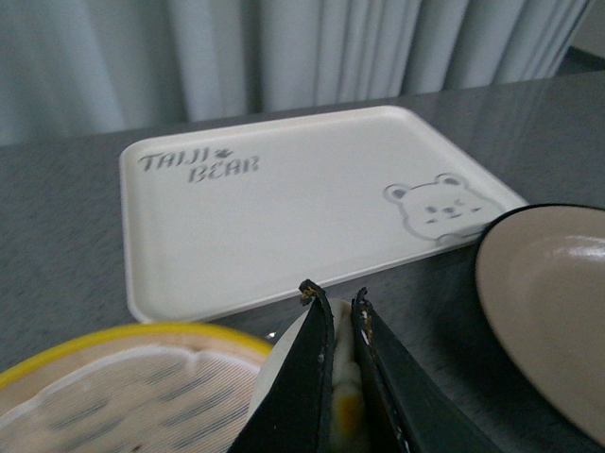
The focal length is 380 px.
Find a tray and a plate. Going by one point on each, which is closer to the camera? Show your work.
Tray: pixel (238, 212), depth ≈ 37.2 cm
Plate: pixel (541, 255), depth ≈ 30.5 cm
Depths: 30.5 < 37.2
Answer: plate
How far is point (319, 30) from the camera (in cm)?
48.7
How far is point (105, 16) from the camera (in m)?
0.402
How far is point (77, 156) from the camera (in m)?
0.450
